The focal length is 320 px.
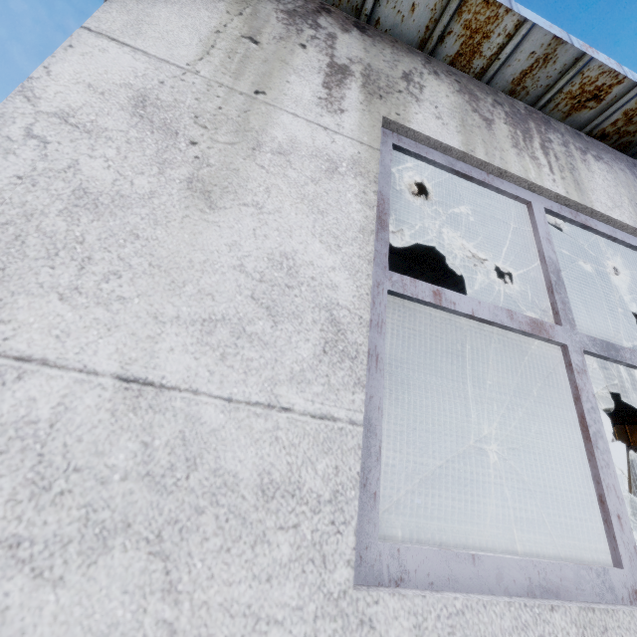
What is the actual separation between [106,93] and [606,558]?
8.65ft

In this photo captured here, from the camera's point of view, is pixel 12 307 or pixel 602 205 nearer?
pixel 12 307

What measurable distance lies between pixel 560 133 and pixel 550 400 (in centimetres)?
1124

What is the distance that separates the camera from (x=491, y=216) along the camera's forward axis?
365 centimetres

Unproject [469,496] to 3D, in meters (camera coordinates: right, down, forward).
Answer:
(8.67, 10.21, 18.31)

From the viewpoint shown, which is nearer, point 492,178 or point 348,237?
point 348,237

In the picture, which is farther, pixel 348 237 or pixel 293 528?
pixel 348 237

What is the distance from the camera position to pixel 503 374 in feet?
29.9

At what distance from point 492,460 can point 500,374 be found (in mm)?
11814

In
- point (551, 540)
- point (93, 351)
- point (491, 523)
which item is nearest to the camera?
point (93, 351)

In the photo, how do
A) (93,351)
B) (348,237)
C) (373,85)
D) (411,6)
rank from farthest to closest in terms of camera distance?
(411,6)
(373,85)
(348,237)
(93,351)

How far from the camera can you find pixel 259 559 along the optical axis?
0.79 m

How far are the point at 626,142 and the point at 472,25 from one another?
1710 mm

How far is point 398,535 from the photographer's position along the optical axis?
16.2m

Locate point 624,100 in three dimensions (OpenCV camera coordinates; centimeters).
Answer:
(229, -163, 238)

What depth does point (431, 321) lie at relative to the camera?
6.58 m

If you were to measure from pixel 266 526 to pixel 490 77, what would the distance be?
3.15 metres

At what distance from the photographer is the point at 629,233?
228 centimetres

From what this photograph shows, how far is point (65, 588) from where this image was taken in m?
0.67

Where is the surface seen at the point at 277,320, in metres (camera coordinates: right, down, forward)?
(-0.14, 0.01, 1.07)

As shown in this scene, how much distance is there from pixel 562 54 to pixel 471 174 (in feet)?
4.00

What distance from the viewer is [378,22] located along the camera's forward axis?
7.18 ft

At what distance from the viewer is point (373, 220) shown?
142 centimetres
